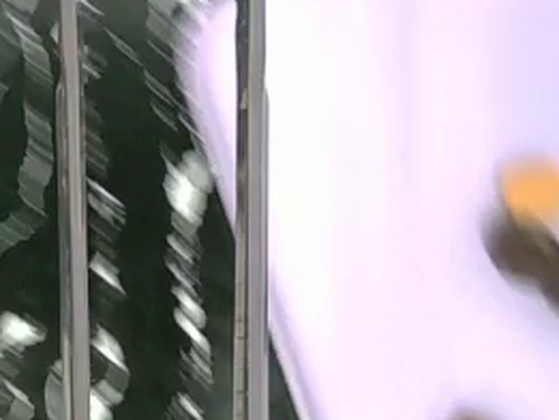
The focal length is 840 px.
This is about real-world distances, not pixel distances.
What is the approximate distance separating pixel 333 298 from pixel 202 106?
0.10 m

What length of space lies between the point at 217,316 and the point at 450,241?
11.3 centimetres

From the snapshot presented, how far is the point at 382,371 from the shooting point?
384mm

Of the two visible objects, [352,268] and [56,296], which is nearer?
[56,296]

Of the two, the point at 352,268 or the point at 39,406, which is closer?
the point at 39,406

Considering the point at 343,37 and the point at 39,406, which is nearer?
the point at 39,406

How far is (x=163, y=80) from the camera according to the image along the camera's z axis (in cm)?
38.8

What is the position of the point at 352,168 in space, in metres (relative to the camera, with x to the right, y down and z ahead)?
(0.032, -0.018, 0.395)

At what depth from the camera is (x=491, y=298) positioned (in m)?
0.40

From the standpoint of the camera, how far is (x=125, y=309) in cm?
37.0

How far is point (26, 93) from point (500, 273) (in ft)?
0.76

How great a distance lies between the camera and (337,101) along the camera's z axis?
0.40m

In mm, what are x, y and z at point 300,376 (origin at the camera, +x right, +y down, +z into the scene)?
(9, 74, 372)

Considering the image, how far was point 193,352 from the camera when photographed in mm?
373

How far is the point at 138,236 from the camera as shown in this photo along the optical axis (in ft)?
1.23

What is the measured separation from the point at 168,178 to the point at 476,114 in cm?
14.5

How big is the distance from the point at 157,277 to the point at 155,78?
9.0 cm

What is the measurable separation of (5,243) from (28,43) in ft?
0.29

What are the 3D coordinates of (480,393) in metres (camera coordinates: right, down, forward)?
(0.092, 0.085, 0.392)

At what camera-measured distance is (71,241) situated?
0.37 metres

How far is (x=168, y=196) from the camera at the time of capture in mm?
381
